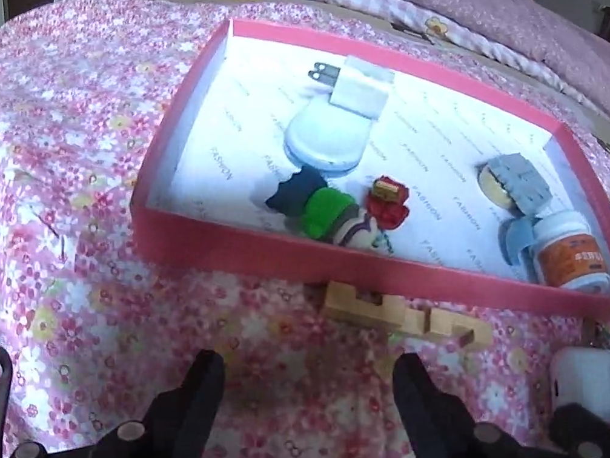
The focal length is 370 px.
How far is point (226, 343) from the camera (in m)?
0.132
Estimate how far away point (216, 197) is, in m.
0.161
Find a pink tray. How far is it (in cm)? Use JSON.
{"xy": [261, 256], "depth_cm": 13.2}
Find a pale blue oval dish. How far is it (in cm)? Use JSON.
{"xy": [328, 138], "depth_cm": 17.8}
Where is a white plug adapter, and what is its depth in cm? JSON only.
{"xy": [361, 86], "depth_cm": 17.2}
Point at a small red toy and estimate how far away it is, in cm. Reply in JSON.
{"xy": [388, 204], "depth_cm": 16.7}
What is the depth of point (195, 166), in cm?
16.8
